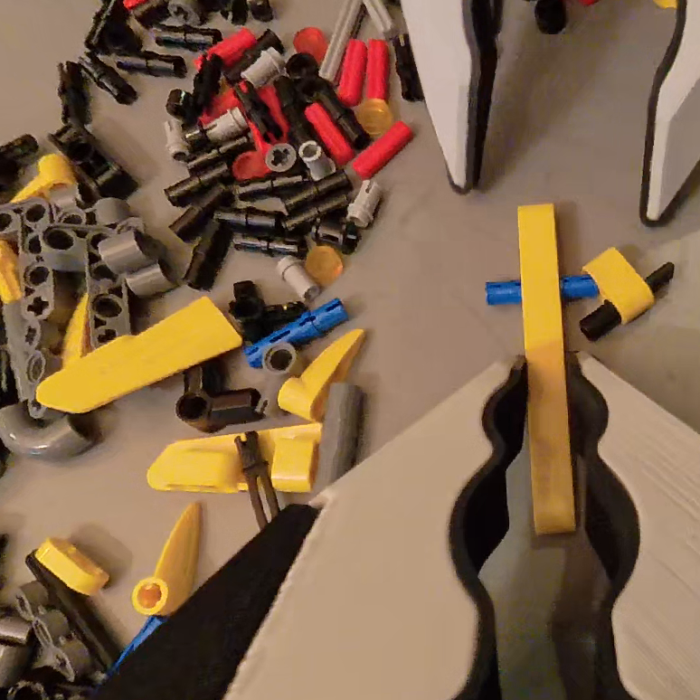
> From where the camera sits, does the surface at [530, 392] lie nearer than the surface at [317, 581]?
nope
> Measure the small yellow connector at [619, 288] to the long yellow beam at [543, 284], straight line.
I'd say 0.016 m.
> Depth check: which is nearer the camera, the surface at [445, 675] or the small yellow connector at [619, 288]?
The surface at [445, 675] is nearer the lens.
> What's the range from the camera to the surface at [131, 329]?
Estimated at 0.180 m.
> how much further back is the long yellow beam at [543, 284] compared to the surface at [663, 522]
Approximately 0.067 m.
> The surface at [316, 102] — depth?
0.189 m or so.
